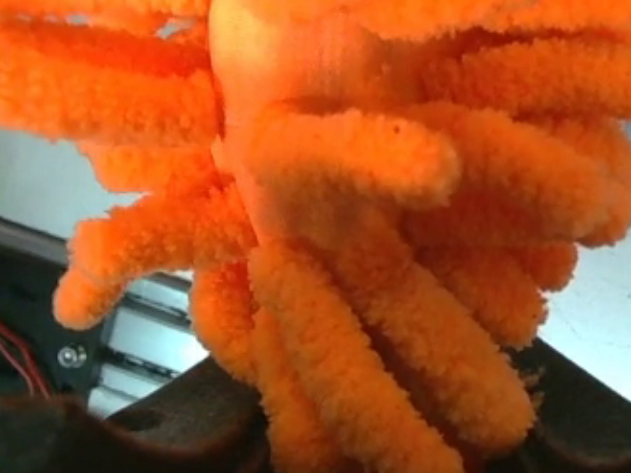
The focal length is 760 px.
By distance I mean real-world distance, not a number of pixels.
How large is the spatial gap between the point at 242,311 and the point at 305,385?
0.01 meters

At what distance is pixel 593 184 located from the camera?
7.2cm

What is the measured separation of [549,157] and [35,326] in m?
0.36

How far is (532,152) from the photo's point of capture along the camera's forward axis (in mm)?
72

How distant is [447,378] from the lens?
0.07 metres

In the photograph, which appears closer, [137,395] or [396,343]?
[396,343]

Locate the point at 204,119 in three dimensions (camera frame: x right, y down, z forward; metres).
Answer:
(-0.011, -0.012, 0.079)

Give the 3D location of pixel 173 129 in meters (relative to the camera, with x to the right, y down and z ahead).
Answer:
(-0.014, -0.011, 0.077)

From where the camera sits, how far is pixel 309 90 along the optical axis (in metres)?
0.07

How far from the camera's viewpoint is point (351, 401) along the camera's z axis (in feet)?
0.24

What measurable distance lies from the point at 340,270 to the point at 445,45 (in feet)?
0.08

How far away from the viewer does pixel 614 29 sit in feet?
0.25

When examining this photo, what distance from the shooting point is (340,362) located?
7.4 cm

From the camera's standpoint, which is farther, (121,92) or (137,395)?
(137,395)

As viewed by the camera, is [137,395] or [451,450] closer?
[451,450]

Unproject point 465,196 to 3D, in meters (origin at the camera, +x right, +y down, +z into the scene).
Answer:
(0.015, -0.004, 0.075)

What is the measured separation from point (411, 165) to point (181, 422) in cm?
3.4

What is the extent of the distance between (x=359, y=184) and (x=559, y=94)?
2.4cm

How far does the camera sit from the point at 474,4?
0.225 feet

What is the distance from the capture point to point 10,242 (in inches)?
15.68

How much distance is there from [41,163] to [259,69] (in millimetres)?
345
